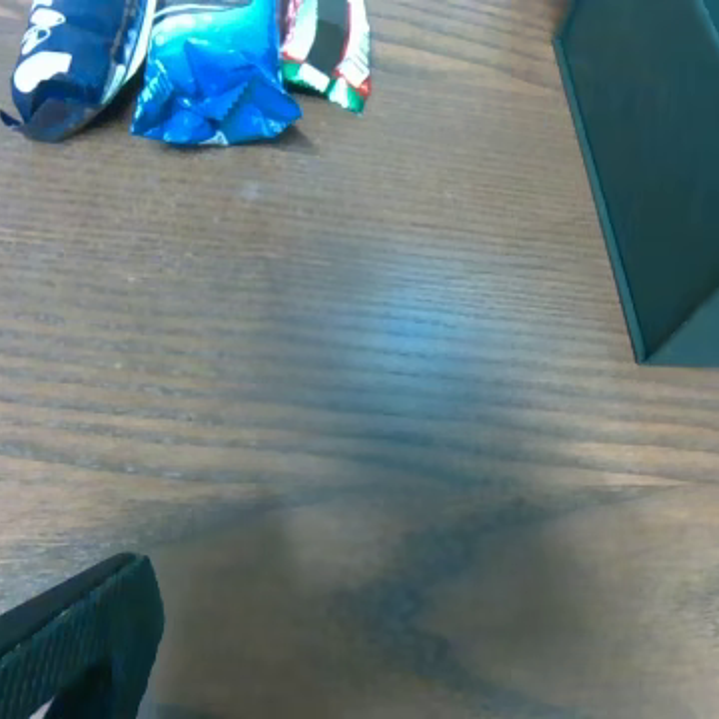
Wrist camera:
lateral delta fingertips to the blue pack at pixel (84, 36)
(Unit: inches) 4.6 in left
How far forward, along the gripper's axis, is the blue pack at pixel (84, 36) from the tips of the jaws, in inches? approx. 6.3 in
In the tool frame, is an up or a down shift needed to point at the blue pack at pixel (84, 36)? up
